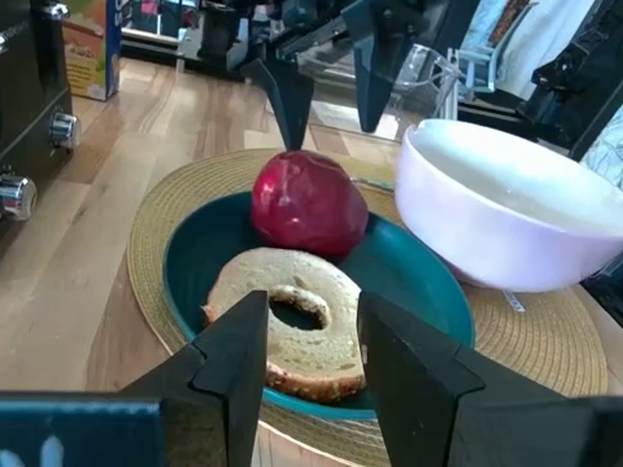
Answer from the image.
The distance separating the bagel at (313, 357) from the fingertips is 122 millimeters.
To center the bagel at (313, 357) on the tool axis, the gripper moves 7 millimeters right and 81 millimeters down.
